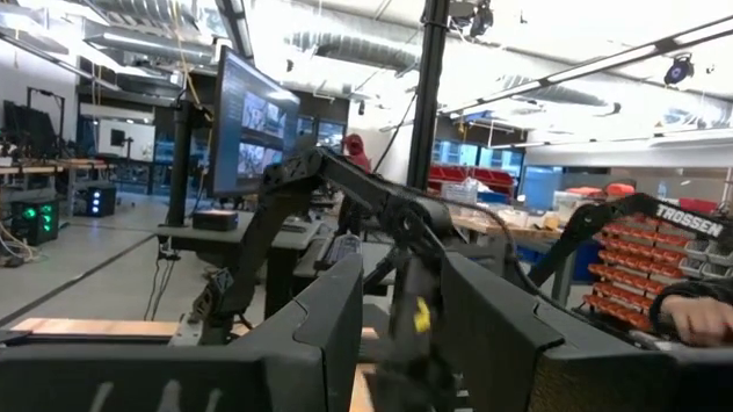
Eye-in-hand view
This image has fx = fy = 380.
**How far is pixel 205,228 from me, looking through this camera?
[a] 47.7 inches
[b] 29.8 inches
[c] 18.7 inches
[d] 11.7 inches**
a

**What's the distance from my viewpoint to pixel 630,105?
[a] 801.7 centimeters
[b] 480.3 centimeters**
b

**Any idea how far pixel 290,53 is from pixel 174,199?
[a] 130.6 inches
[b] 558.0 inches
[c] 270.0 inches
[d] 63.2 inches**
a

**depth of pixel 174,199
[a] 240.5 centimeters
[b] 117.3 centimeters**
b

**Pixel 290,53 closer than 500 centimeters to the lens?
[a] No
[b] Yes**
b

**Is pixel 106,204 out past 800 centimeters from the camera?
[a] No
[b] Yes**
a

